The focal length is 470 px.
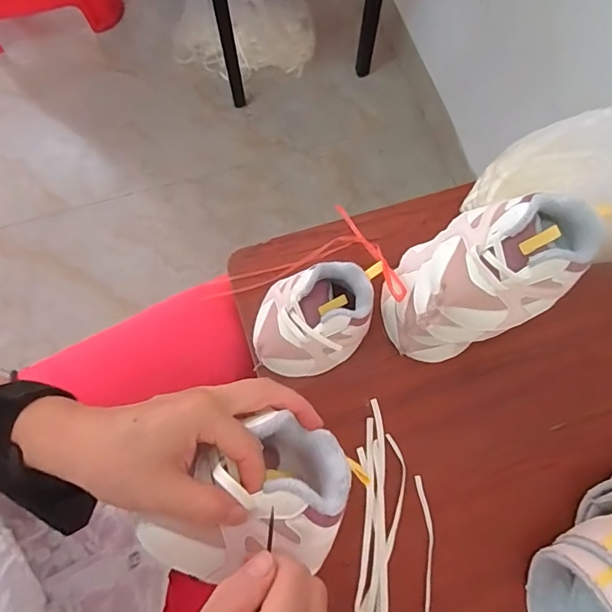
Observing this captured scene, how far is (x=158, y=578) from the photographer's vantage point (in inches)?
15.55

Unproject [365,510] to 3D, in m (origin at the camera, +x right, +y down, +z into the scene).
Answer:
(0.059, 0.199, 0.454)

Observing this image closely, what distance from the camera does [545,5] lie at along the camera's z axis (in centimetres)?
116.2

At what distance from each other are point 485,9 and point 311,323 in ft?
3.980

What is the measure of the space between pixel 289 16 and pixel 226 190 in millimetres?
473

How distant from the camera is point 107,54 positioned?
1.303 m

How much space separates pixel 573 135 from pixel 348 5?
116.8 centimetres

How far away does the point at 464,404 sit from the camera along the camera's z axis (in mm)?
485

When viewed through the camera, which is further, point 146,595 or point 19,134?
point 19,134

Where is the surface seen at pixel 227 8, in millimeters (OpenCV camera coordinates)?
(-188, -727, 1151)

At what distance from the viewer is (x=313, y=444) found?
1.023 feet

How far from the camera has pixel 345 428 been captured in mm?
476

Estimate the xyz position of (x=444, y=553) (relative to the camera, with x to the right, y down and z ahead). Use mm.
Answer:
(135, 239, 447)

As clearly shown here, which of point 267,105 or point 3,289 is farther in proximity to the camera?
point 267,105

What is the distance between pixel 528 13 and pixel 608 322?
1.076 m

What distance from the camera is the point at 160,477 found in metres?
0.269

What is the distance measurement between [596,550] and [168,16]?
4.810 ft

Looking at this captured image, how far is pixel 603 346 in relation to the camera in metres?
0.505

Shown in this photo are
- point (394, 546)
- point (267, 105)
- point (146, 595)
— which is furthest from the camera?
point (267, 105)

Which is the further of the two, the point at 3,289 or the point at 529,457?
the point at 3,289

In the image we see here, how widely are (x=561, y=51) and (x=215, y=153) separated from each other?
94.9 cm

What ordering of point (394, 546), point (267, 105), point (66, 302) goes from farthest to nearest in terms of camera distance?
point (267, 105)
point (66, 302)
point (394, 546)

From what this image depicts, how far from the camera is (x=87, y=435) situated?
0.911ft
